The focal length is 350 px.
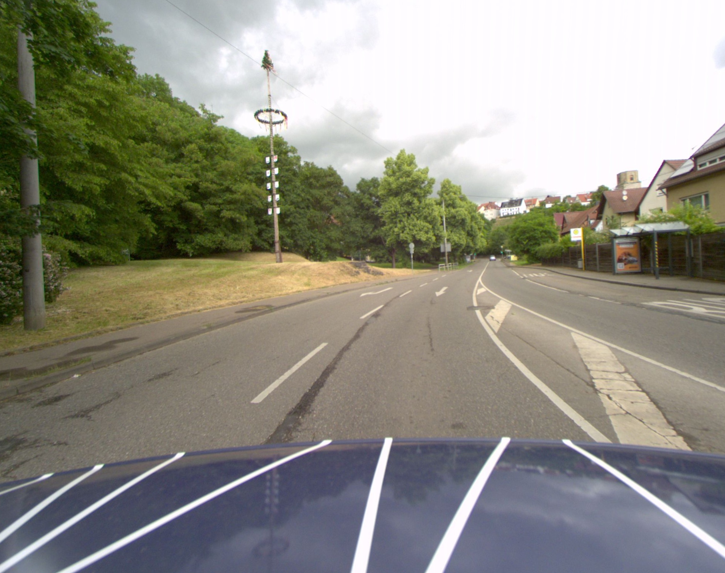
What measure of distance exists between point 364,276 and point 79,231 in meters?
17.1

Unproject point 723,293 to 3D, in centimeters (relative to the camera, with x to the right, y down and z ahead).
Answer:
(1188, 23, 1046)

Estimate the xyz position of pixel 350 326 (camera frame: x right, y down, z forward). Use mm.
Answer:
(-251, 1051, 9333)

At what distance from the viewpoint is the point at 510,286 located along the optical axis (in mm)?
19108

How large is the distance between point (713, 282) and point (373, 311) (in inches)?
556

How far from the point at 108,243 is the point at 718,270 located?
3029 cm

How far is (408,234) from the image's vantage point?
41.0 metres

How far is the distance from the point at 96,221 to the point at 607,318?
2381 cm

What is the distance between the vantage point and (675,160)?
33876mm

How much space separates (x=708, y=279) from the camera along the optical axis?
13534 mm

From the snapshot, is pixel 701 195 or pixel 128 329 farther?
pixel 701 195

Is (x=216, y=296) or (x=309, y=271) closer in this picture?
(x=216, y=296)

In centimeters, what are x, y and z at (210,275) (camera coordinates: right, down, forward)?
(-873, -69, 2111)

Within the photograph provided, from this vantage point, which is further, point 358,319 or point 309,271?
point 309,271

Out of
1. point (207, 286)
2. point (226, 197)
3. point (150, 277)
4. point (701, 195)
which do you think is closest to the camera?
point (207, 286)

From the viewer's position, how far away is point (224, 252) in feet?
135

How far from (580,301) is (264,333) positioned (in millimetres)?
10676

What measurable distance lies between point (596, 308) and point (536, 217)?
40.5 metres

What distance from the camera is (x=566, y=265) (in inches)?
1331

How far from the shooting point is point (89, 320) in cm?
997

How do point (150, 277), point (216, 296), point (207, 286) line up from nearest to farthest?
1. point (216, 296)
2. point (207, 286)
3. point (150, 277)

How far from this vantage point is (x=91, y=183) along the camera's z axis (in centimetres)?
1682

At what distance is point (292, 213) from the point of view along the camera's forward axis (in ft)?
144
